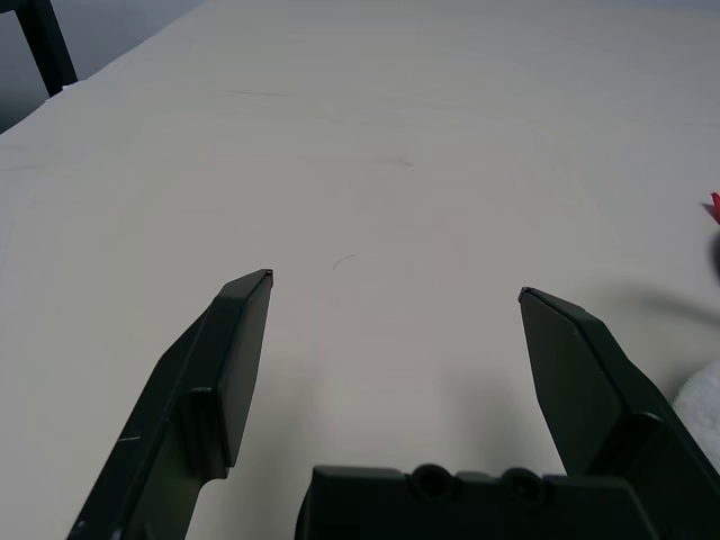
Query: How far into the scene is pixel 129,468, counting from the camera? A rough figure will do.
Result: 6 centimetres
